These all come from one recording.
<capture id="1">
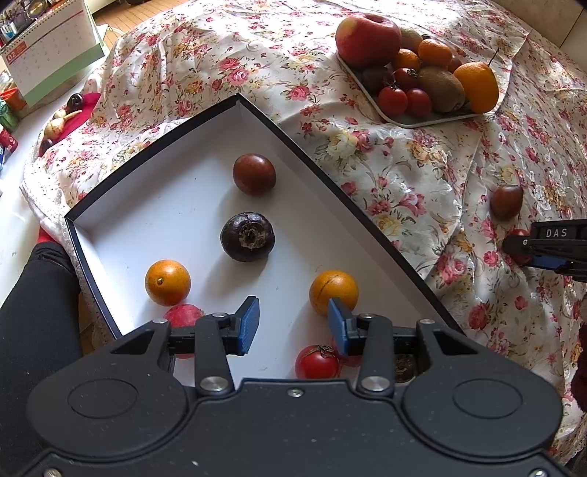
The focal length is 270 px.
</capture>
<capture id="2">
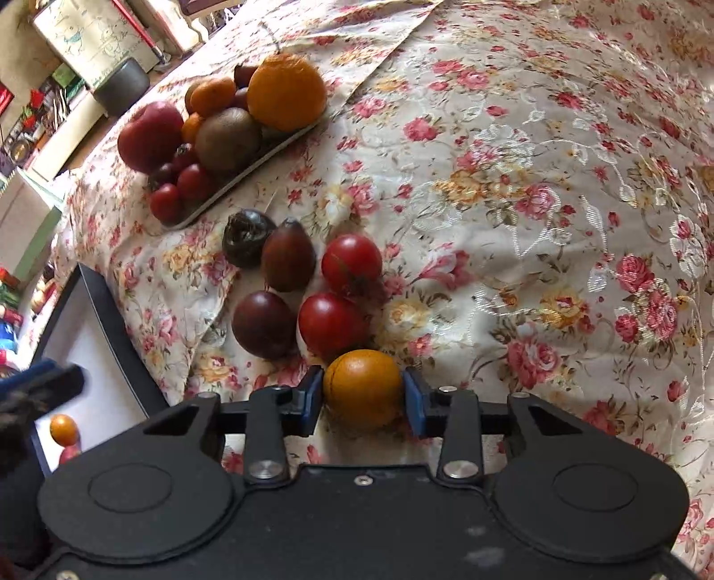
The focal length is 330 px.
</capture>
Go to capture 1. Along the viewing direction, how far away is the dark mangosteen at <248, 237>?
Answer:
I'd say 20.8 centimetres.
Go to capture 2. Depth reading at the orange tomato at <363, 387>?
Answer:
Approximately 12.3 centimetres.
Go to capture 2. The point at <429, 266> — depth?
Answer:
17.3 centimetres, roughly.
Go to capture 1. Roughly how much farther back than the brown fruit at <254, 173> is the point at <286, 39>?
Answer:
by 6.4 centimetres
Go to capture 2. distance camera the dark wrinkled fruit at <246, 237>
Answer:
I'd estimate 20.1 centimetres.
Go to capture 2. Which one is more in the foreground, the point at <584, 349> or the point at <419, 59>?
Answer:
That's the point at <584, 349>.
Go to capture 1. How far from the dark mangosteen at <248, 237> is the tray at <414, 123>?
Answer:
About 20.9 centimetres.
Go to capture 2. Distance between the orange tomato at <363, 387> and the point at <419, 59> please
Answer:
About 28.2 centimetres, straight-line.
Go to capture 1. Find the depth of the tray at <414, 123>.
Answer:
25.5 centimetres, roughly.
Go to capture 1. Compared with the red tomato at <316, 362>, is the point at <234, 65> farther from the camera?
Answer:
yes
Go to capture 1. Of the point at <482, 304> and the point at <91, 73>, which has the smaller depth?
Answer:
The point at <482, 304>, it seems.
